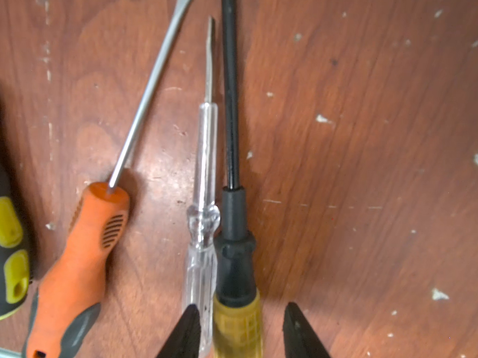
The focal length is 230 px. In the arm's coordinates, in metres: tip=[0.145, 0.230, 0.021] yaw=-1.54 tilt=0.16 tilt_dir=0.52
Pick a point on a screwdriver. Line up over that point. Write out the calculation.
Screwdriver: at (68, 297)
Spot straight below the gripper: (241, 317)
Error right in the image ~ -0.067 m
Error up in the image ~ 0.009 m
Image right, in the arm's axes = (cos(yaw), sin(yaw)) = (cos(-1.54), sin(-1.54)) = (0.031, -1.000)
Image up, in the arm's axes = (-sin(yaw), cos(yaw)) = (1.000, 0.031)
Move = error right * image right + error up * image up = -0.067 * (0.031, -1.000) + 0.009 * (1.000, 0.031) = (0.007, 0.067) m
Goal = tip + move = (0.145, 0.230) + (0.007, 0.067) = (0.152, 0.297) m
Distance to move = sqrt(0.007**2 + 0.067**2) = 0.067 m
Lined up before moving (within 0.02 m)? 0.067 >= 0.02, so no
